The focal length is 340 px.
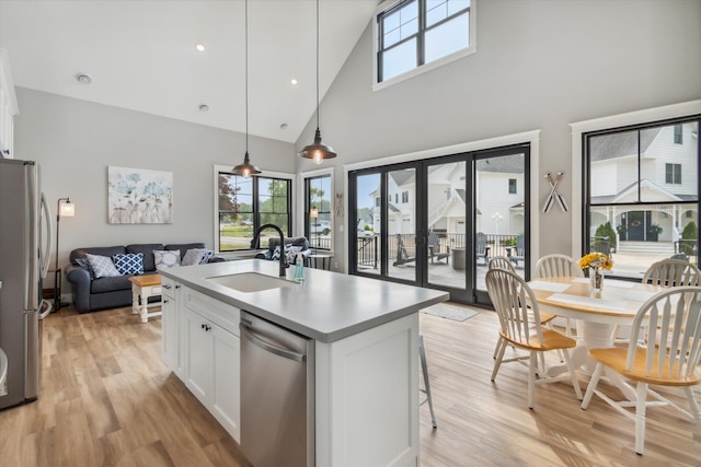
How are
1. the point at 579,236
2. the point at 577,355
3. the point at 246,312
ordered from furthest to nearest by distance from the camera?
1. the point at 579,236
2. the point at 577,355
3. the point at 246,312

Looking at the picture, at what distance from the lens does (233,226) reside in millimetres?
7254

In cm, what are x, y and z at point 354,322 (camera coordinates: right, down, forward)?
(2, 36, 135)

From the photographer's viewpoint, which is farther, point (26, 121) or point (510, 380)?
point (26, 121)

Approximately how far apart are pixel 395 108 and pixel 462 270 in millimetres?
3004

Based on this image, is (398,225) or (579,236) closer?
(579,236)

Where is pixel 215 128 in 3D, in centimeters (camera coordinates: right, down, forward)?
(-277, -215, 688)

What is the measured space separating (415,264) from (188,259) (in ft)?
13.1

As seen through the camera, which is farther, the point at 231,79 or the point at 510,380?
the point at 231,79

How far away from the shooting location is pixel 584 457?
1.82 meters

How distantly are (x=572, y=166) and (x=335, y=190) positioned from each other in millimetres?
4313

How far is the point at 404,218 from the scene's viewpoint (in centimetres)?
598

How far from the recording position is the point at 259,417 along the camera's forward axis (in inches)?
62.1

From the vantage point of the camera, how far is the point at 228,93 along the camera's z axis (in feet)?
20.9

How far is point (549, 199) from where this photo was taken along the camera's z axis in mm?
4156

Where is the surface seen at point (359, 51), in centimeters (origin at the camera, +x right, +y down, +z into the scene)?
(18, -355, 655)

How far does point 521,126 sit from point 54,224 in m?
7.01

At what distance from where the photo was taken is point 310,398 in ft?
4.32

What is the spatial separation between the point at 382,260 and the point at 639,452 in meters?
4.69

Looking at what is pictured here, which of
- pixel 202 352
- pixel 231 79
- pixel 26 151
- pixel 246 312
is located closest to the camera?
pixel 246 312

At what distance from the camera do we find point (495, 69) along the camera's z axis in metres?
4.62

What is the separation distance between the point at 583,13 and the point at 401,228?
3.71 m

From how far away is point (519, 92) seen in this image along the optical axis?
441cm
